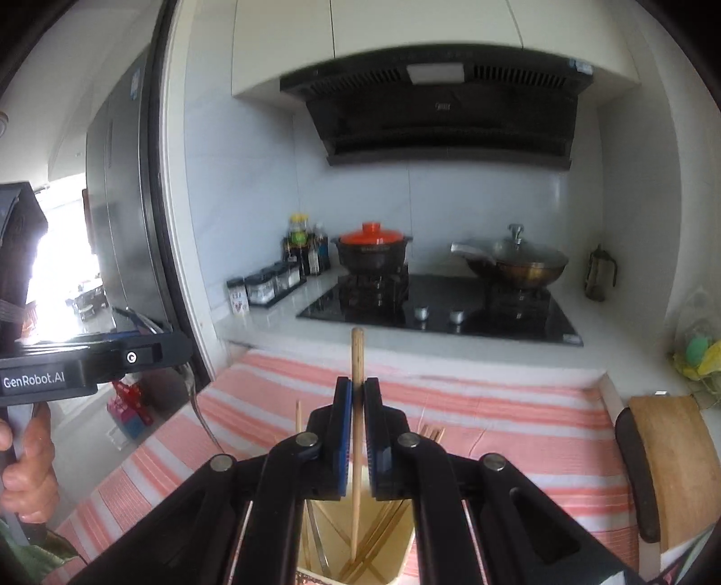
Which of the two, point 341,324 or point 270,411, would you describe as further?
point 341,324

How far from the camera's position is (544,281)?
58.1cm

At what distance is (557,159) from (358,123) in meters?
0.684

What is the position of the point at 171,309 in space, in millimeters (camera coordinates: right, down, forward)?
(-576, -4, 729)

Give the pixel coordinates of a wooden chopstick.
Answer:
(356, 355)

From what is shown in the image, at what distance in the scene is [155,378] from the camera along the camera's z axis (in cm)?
105.9

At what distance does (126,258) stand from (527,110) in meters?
1.468

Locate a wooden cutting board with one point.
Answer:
(676, 458)

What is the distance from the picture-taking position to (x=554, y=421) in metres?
0.380

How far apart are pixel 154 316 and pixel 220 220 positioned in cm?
44.4

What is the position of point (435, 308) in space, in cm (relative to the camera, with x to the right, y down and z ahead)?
(21.7, -0.7, 73.2)

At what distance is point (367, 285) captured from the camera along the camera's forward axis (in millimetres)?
820

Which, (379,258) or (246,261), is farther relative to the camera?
(246,261)

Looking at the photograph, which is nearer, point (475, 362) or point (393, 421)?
point (393, 421)

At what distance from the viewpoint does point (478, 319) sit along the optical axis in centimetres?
65.2

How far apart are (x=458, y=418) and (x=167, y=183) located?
85.6cm

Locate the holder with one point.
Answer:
(392,553)

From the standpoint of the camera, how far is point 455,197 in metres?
0.905

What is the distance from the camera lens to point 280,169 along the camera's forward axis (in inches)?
38.16

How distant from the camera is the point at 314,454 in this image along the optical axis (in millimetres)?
77
